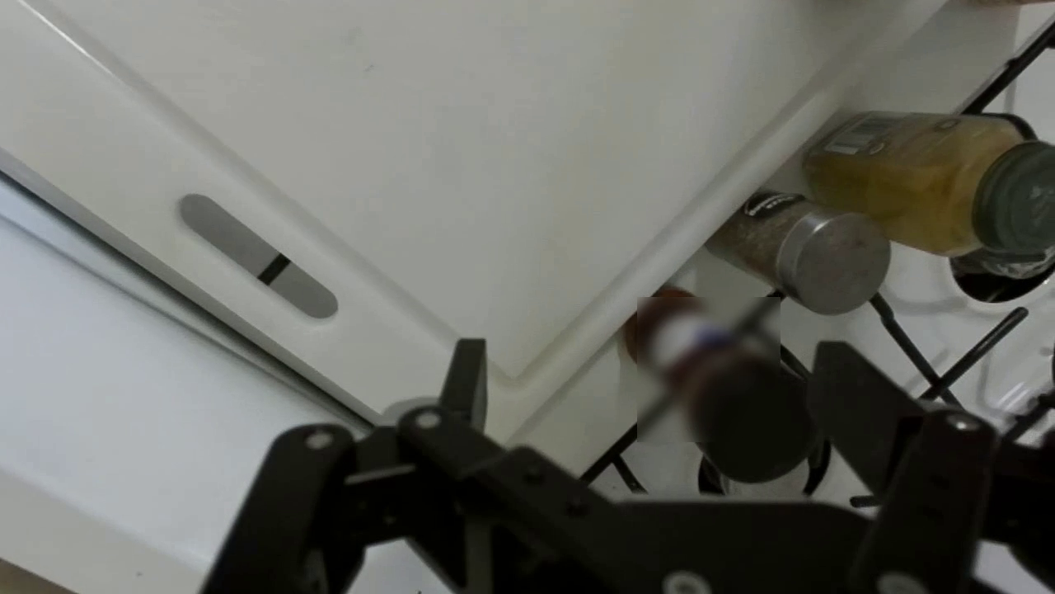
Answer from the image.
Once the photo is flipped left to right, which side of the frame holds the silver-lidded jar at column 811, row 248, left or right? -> left
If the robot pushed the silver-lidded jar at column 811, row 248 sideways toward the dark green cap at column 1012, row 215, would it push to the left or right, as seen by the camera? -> right
